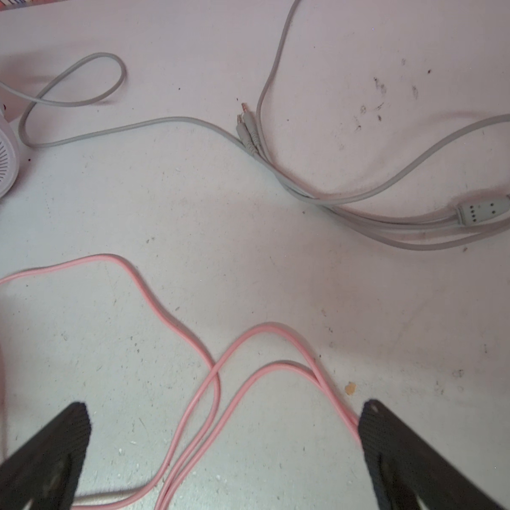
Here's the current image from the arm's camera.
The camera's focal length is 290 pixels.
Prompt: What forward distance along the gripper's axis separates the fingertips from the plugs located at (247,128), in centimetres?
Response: 21cm

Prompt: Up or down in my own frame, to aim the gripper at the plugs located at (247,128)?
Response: Up

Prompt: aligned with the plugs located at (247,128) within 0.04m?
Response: Nope

